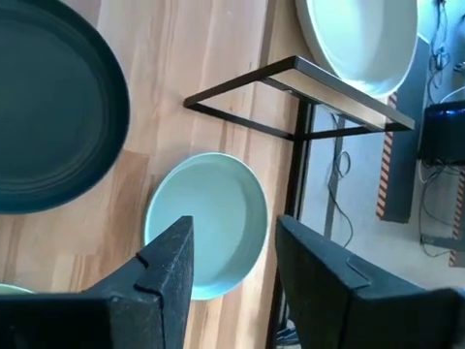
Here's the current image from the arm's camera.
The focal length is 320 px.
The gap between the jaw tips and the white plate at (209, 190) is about 31 centimetres.
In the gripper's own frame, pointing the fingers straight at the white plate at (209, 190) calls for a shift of 1 centimetre to the left and 11 centimetres down.
